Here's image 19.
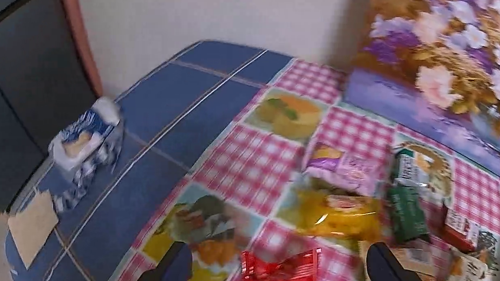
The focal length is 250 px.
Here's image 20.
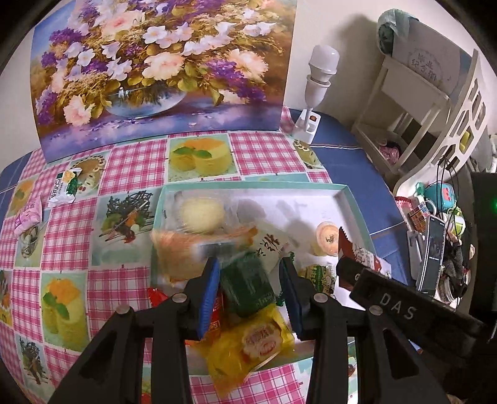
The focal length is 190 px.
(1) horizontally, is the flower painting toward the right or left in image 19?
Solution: right
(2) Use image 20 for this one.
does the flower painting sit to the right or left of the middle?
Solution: left
